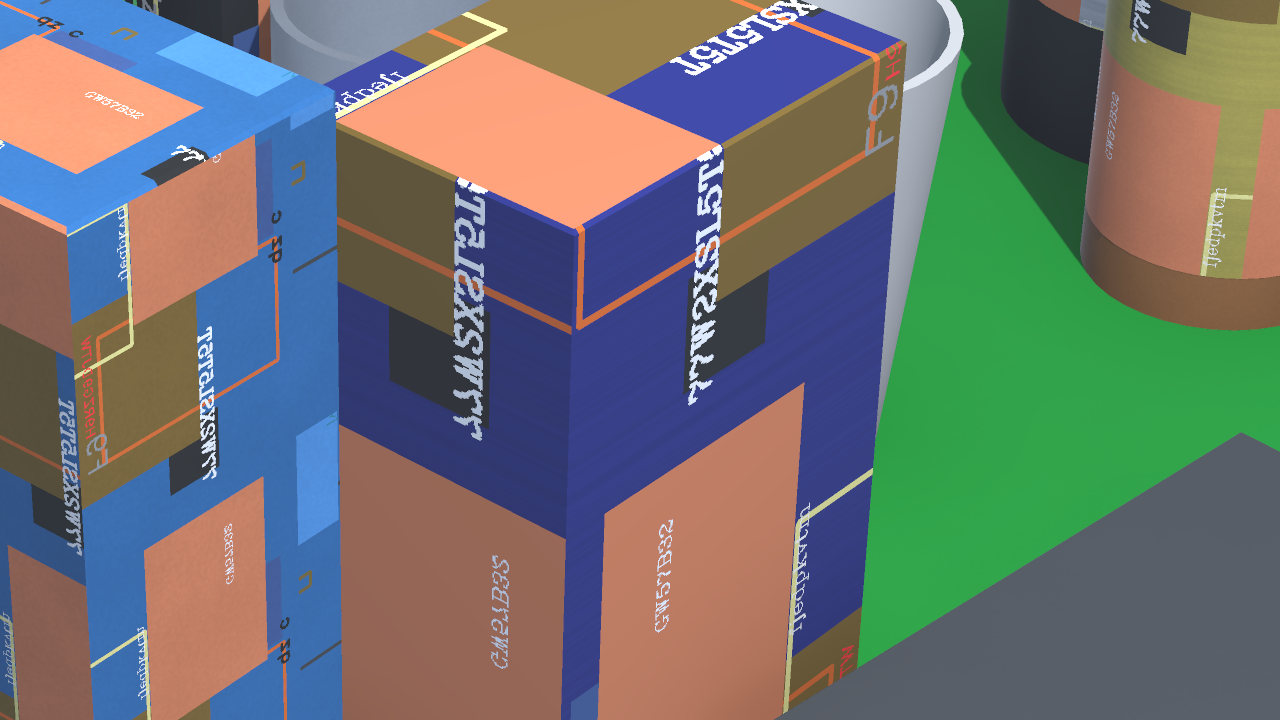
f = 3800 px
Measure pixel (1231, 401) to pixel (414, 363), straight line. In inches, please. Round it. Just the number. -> 11
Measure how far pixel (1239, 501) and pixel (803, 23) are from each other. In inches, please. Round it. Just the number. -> 7
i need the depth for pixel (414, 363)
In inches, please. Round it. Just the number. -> 28
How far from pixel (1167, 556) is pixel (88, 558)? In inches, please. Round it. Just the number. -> 12
